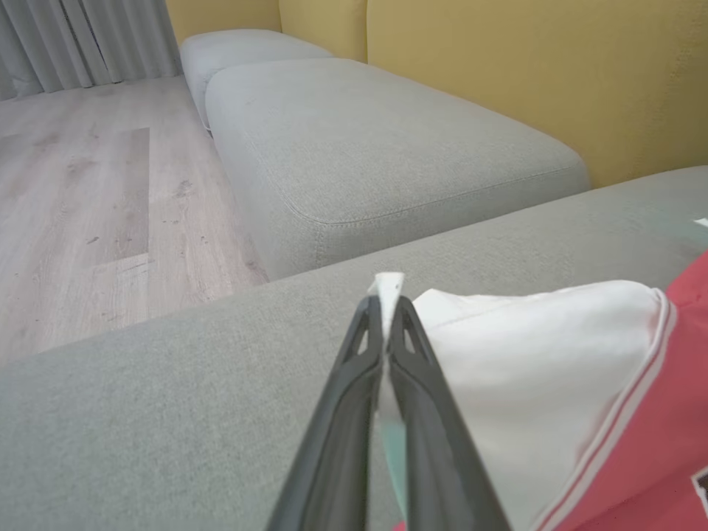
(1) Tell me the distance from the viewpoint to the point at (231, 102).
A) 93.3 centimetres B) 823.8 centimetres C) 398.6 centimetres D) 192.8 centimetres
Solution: A
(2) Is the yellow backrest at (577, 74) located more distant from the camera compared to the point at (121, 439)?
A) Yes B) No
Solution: A
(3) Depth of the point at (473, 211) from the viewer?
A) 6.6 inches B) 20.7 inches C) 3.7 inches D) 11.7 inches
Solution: B
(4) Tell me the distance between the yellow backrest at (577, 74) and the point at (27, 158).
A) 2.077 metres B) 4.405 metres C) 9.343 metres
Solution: A
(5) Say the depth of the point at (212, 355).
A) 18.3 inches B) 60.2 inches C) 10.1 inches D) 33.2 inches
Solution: C
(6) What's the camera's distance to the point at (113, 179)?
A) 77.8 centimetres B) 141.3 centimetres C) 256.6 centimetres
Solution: B
